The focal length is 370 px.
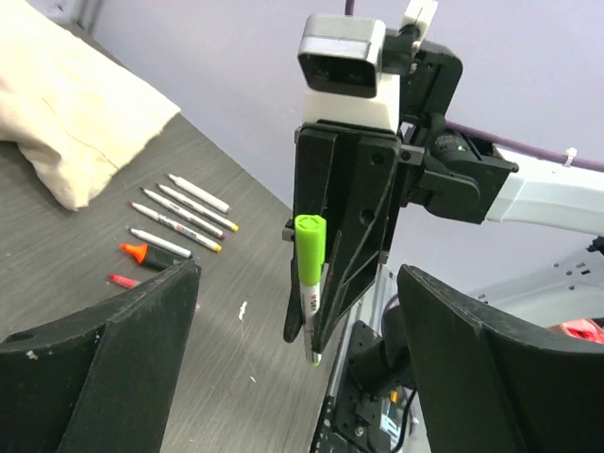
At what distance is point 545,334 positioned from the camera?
0.078 meters

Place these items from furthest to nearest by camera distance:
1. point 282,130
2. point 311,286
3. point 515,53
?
point 282,130 → point 515,53 → point 311,286

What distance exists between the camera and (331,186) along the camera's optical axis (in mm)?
228

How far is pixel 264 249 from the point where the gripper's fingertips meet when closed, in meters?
0.447

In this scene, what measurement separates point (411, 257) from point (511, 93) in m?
0.353

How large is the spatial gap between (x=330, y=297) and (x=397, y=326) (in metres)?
0.293

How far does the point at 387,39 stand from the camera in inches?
7.36

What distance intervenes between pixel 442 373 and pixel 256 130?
2.214 feet

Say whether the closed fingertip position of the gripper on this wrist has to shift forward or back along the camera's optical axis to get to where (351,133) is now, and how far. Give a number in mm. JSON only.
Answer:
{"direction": "forward", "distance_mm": 65}

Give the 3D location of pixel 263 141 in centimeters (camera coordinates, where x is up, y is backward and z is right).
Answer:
(17.1, -73.0, -7.6)

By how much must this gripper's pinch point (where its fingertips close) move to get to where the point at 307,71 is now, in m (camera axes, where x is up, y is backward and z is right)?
(0.103, -0.054, 0.005)

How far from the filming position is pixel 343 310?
0.755 feet

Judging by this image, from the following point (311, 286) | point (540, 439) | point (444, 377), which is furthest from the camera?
point (311, 286)

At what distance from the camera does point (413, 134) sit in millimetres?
299

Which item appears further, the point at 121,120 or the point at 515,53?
the point at 515,53

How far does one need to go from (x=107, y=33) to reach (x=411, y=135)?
2.268ft

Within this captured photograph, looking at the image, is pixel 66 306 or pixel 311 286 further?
pixel 66 306

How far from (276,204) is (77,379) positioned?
0.636 m

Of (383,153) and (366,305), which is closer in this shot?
(383,153)

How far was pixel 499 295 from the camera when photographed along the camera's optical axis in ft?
1.380

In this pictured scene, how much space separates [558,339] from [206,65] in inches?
28.95

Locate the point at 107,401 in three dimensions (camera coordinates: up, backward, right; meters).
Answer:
(-0.038, -0.080, -0.043)

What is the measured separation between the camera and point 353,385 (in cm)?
50.6

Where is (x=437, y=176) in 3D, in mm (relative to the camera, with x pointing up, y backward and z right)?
(40, -283, 104)

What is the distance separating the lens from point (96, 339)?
0.076m

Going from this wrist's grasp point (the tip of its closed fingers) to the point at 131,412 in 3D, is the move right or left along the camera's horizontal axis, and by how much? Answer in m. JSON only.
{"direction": "left", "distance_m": 0.041}

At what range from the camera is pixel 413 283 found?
129 mm
